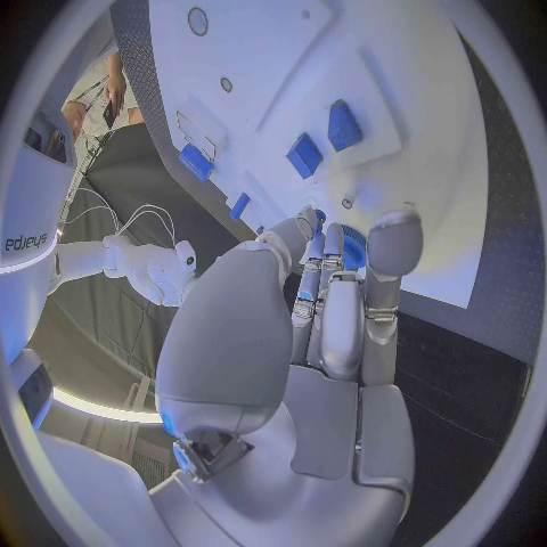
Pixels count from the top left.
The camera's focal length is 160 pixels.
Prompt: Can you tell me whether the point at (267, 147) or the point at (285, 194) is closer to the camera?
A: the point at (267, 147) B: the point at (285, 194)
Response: A

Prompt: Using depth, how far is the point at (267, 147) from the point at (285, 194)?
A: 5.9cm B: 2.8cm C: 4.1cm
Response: A

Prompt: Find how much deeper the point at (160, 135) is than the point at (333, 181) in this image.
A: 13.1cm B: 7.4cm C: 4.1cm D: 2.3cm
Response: A

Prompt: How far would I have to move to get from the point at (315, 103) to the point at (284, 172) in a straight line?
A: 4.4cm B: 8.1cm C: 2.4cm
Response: B

